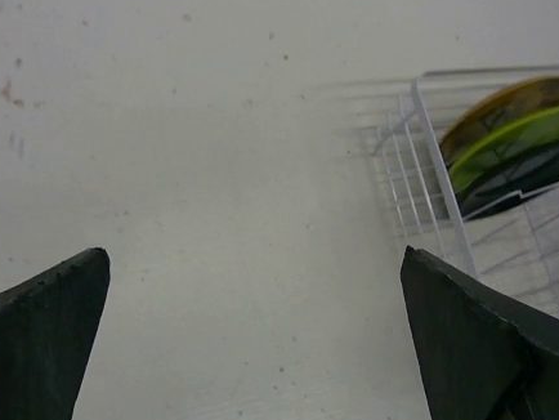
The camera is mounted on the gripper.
| gripper tip distance to the black plate at pixel (545, 165) | 41.8 cm |
| Euclidean distance to the lime green plate at pixel (545, 126) from fingertips | 40.7 cm |
